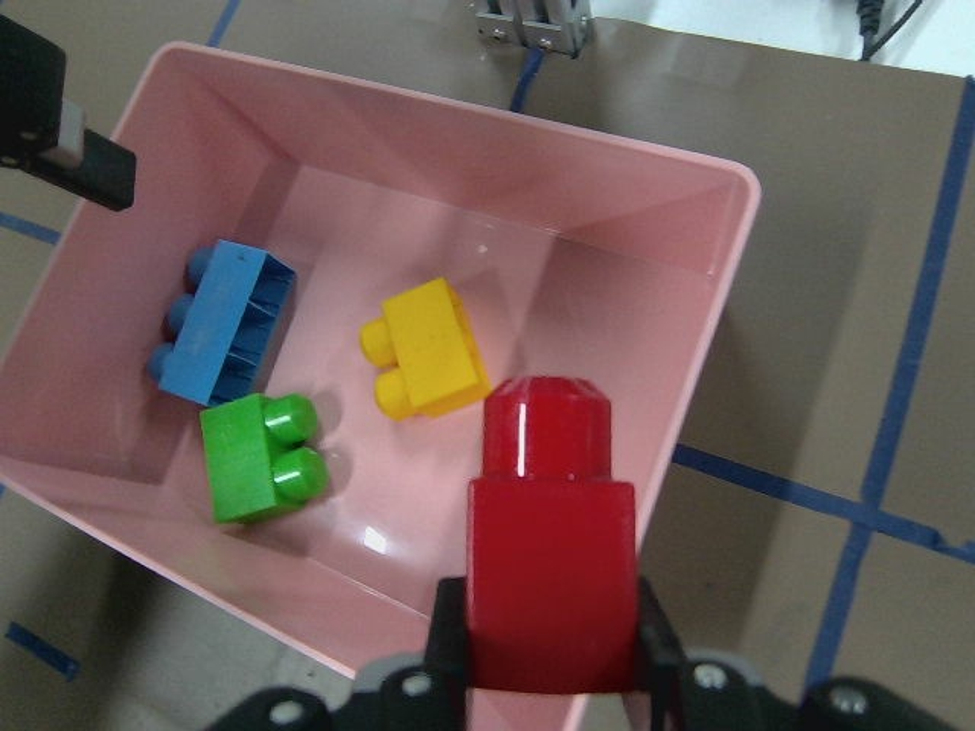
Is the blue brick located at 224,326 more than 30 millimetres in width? Yes
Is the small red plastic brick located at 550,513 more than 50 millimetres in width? No
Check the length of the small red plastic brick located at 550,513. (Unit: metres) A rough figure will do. Roughly 0.06 metres
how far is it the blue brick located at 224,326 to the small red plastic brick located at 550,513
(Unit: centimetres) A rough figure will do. Roughly 32 centimetres
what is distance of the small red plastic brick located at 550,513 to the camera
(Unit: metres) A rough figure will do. Roughly 0.13 metres
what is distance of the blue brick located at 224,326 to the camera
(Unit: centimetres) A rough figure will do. Roughly 41 centimetres
